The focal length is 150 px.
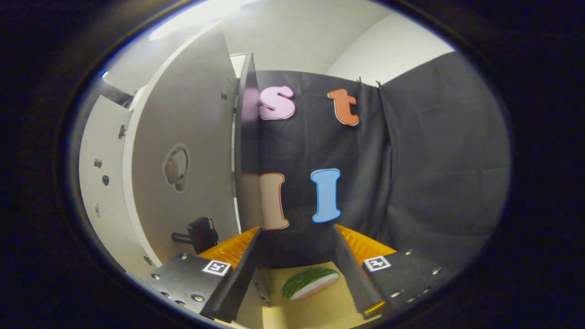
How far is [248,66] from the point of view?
0.316 m

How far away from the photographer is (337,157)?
71.8cm

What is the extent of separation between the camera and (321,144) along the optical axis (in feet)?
2.311

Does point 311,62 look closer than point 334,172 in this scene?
No

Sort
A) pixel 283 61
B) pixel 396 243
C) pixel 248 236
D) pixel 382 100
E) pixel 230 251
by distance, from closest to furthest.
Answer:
pixel 230 251
pixel 248 236
pixel 396 243
pixel 382 100
pixel 283 61

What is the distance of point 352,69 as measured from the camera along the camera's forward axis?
4.217 ft

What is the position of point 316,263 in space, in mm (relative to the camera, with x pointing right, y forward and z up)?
(146, 712, -665)

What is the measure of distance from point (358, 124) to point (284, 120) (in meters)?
0.419

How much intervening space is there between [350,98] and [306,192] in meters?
0.682

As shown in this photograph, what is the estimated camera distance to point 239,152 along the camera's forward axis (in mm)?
291

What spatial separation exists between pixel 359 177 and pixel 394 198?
1.004ft

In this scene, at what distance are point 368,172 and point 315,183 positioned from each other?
1.044 feet

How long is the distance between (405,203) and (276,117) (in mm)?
894

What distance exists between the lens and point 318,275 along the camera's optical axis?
53.4cm

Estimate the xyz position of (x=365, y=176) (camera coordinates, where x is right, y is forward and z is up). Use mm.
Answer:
(400, 739, -51)

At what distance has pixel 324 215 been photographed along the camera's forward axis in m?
0.706

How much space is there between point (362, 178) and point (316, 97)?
567mm

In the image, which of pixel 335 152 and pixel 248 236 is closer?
pixel 248 236

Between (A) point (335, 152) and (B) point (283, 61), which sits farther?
(B) point (283, 61)

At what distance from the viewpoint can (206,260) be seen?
0.066 metres

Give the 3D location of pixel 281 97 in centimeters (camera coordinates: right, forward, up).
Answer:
(-6.1, 67.3, 41.2)

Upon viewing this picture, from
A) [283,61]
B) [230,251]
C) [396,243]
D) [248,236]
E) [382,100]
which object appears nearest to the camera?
[230,251]

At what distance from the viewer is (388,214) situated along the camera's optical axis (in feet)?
2.457
